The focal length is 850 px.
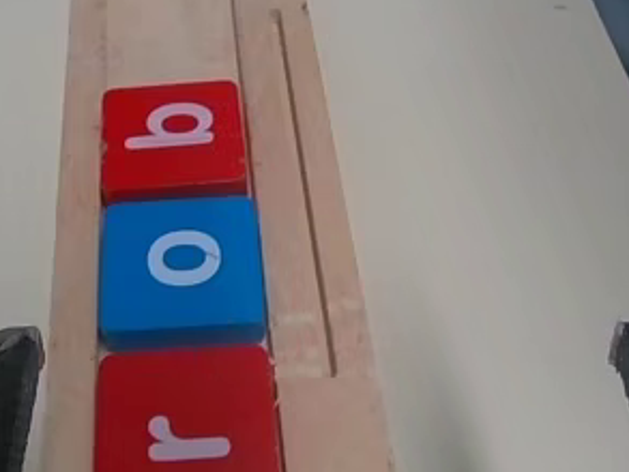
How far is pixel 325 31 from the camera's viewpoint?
0.206 meters

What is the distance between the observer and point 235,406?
134 mm

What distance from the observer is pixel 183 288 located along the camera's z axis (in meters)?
0.147

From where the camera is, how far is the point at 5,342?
0.305 feet

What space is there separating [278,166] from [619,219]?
0.228ft

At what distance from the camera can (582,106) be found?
194 millimetres

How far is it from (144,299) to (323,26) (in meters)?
0.093

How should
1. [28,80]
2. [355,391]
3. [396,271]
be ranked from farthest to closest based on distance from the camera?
[28,80]
[396,271]
[355,391]

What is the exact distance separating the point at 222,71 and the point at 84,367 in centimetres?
8.0

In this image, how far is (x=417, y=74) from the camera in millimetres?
198

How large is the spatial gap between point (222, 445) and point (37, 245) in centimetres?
6.1

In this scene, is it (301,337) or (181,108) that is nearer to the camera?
(301,337)

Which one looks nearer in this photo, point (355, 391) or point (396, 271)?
point (355, 391)

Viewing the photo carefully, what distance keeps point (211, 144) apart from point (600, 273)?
7.9 cm

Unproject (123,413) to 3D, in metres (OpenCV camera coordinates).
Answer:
(-0.030, 0.028, 0.132)

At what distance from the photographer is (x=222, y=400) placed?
0.134m

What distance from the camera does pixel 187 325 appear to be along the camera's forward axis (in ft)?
0.467

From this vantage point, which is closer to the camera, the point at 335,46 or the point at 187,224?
the point at 187,224

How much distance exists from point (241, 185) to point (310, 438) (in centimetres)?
5.3

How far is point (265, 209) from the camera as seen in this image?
16.6 cm

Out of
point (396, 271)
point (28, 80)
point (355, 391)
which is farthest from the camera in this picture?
point (28, 80)

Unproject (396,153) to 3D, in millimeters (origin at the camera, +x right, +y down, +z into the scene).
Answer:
(17, -17, 182)

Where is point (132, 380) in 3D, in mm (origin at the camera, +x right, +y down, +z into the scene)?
(-30, 24, 136)
